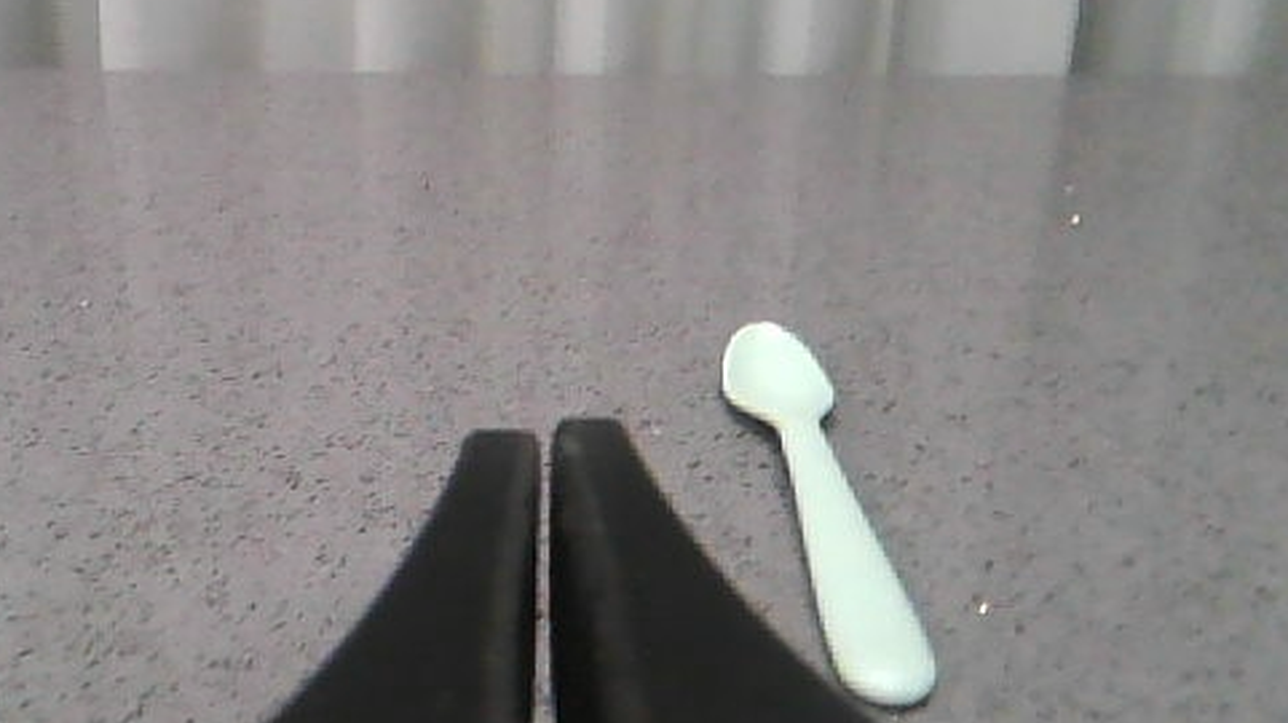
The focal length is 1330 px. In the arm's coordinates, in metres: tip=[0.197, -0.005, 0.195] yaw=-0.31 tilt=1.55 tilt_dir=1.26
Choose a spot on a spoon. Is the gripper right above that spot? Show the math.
Spoon: at (769, 376)
Spot straight below the gripper: below the picture
Offset right in the picture ≈ 0.078 m
Offset up in the picture ≈ 0.244 m
Picture right, in the arm's axes = (cos(yaw), sin(yaw)) = (cos(-0.31), sin(-0.31)) = (0.952, -0.305)
Picture up, in the arm's axes = (-sin(yaw), cos(yaw)) = (0.305, 0.952)
Move = offset right × picture right + offset up × picture up = 0.078 × (0.952, -0.305) + 0.244 × (0.305, 0.952) = (0.149, 0.208) m
Goal = tip + move = (0.197, -0.005) + (0.149, 0.208) = (0.346, 0.203) m
Length of the move = √(0.149² + 0.208²) = 0.256 m
Lined up (within 0.02 m)? 0.256 ≥ 0.02, so no
